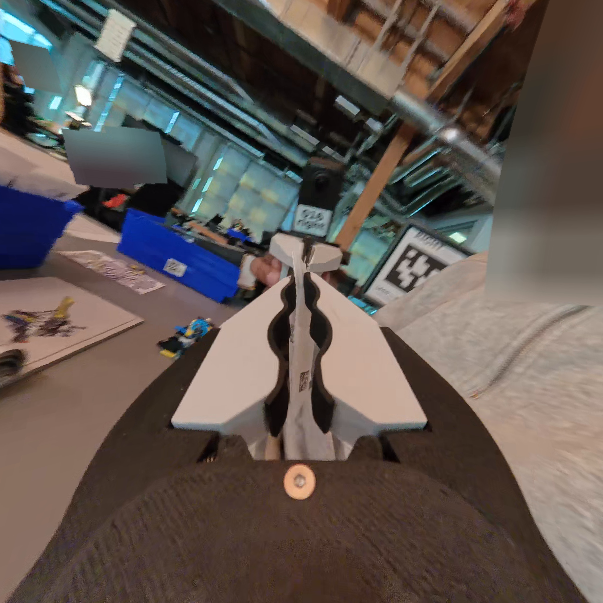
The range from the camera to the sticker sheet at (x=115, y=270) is 0.506 metres.
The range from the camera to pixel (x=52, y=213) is 0.328 metres.
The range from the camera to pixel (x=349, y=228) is 3.078 metres.
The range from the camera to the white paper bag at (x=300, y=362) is 0.158 metres.
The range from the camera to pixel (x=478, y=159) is 2.314 metres.
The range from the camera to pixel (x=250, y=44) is 3.589 metres.
